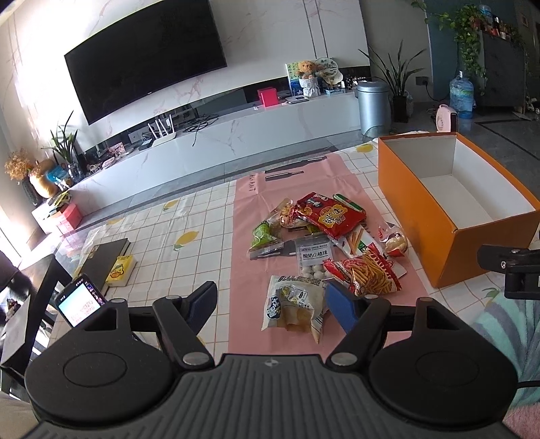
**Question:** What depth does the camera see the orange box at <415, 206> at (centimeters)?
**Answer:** 34.2 centimeters

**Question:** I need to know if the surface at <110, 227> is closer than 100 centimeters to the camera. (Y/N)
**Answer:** Y

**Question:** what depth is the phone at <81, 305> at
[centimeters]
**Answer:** 25.9 centimeters

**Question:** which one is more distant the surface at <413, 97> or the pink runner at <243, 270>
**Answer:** The surface at <413, 97>

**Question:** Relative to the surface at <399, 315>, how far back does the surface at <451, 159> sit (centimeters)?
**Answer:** 37.9 centimeters

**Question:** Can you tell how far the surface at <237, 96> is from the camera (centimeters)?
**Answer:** 181.0 centimeters

